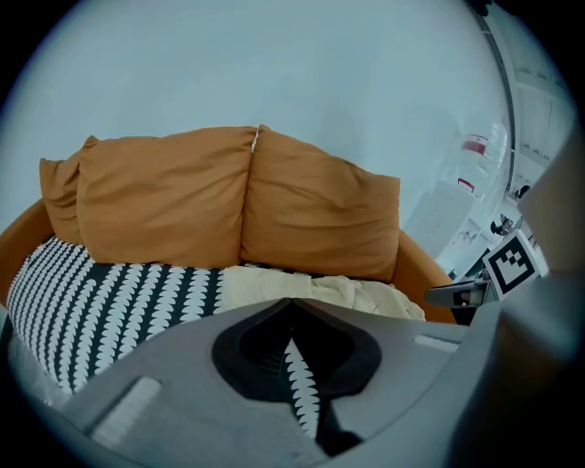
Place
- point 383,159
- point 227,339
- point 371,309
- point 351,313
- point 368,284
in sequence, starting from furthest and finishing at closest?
point 383,159 > point 368,284 > point 371,309 > point 351,313 > point 227,339

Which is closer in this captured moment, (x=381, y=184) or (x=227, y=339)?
(x=227, y=339)

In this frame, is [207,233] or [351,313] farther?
[207,233]

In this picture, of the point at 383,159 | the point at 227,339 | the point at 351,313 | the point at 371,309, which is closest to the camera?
the point at 227,339

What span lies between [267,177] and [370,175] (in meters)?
0.33

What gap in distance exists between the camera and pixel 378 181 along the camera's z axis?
0.38 metres

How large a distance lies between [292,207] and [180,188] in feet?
0.80

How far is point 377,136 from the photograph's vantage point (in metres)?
0.45

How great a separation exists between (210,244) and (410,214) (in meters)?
1.08

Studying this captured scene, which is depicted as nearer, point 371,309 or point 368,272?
point 371,309

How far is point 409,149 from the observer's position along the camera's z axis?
48.8 cm

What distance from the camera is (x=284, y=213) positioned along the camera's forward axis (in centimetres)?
31.2

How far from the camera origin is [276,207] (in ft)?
1.02

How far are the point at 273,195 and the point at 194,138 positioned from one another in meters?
0.23

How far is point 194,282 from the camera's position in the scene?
0.28 meters

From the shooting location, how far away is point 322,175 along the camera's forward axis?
318mm

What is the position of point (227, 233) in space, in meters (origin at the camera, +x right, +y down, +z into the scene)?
(-0.146, 0.008, 0.301)

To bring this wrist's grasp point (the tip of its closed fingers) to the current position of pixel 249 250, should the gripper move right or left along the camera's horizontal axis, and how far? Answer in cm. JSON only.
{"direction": "left", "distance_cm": 11.2}

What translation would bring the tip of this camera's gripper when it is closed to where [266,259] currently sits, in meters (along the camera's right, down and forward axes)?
(-0.069, 0.020, 0.229)

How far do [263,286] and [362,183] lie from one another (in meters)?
0.37

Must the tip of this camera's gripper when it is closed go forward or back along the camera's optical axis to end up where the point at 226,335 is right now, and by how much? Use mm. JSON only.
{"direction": "back", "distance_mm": 56}

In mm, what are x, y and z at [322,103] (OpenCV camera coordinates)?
(105, -422, 358)

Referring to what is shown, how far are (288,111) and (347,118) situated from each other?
0.709 ft

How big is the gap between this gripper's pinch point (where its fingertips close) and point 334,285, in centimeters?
22.8

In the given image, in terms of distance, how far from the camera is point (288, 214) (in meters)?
0.31

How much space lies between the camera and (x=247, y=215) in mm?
324

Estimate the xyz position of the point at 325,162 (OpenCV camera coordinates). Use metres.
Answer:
(0.090, -0.173, 0.326)
